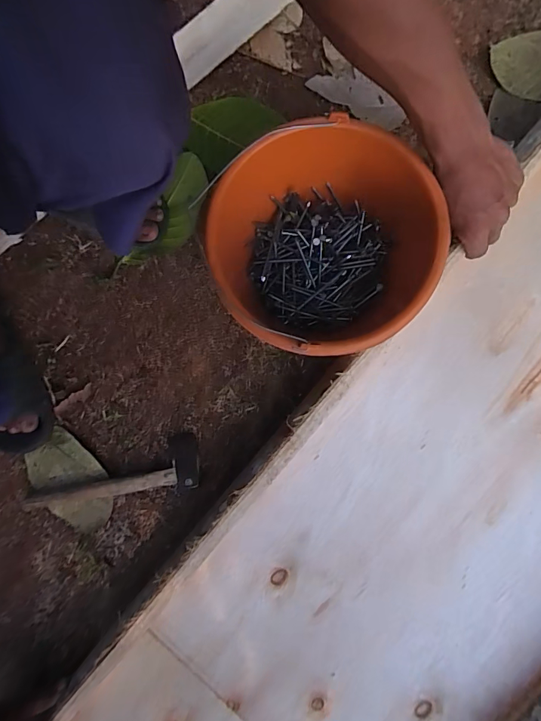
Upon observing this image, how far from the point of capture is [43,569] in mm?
617

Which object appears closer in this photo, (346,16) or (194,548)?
(346,16)

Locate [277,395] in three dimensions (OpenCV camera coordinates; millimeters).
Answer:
(11, 50, 586)

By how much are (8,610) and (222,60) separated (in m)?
0.893

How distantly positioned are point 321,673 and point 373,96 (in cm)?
81.7

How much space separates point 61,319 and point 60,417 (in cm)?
15.0

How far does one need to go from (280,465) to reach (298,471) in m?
0.062

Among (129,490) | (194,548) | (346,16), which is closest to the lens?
(346,16)

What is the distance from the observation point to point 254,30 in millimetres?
594

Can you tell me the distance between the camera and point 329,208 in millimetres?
530

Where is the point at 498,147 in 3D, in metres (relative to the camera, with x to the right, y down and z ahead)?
(0.227, -0.212, 0.407)

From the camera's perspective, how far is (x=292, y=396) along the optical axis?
1.911 feet

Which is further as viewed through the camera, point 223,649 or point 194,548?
point 223,649

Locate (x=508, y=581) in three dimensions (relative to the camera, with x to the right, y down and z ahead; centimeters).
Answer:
(30.8, 28.5, 52.8)

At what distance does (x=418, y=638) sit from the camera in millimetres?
548

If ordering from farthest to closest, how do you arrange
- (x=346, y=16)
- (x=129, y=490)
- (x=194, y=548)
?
(x=129, y=490)
(x=194, y=548)
(x=346, y=16)

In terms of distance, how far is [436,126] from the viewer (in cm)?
37.1

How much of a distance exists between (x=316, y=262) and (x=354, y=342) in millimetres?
156

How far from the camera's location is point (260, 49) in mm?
611

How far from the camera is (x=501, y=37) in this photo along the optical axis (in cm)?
58.9

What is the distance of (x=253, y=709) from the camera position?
57.1 cm

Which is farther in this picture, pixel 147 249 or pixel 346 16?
pixel 147 249

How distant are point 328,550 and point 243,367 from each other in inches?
10.93
